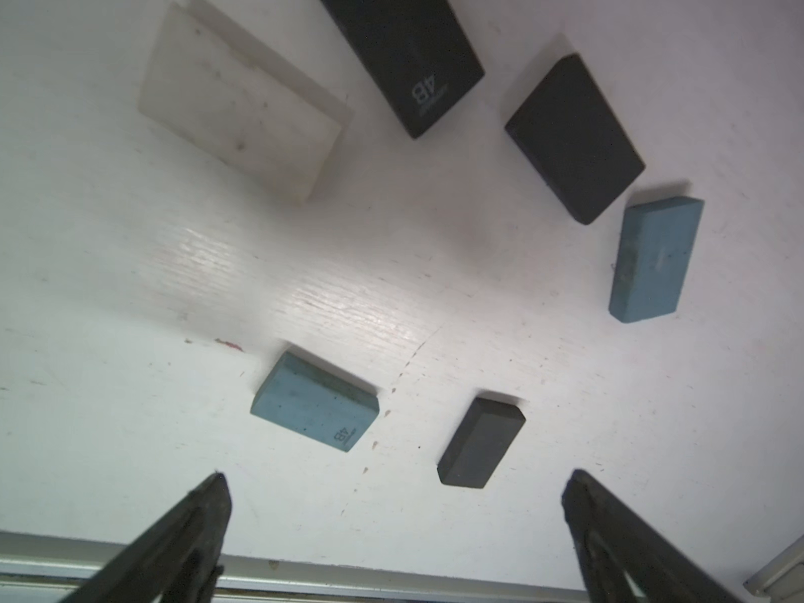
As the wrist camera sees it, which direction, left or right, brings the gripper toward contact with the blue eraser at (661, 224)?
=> right
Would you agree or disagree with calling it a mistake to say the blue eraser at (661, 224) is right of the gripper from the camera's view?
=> disagree
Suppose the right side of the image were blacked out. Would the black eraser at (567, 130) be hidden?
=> yes
